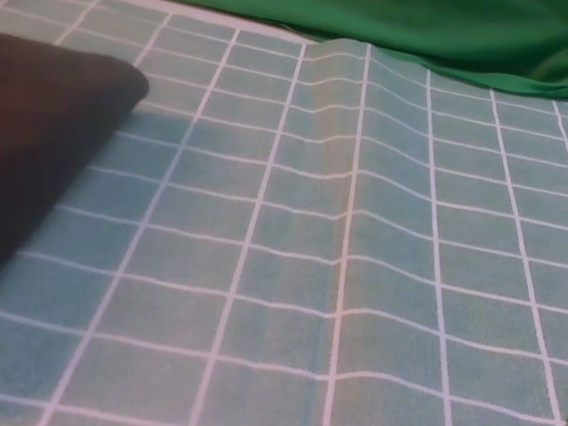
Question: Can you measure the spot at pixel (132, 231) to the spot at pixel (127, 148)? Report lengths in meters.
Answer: Roughly 0.08 meters

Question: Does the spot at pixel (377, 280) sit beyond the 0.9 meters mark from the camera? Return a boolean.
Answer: False

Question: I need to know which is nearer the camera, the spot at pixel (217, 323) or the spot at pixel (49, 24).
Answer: The spot at pixel (217, 323)

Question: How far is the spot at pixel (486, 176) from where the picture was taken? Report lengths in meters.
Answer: Roughly 0.50 meters

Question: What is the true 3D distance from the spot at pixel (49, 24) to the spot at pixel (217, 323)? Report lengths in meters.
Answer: Roughly 0.32 meters

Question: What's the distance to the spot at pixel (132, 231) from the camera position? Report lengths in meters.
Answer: Roughly 0.41 meters

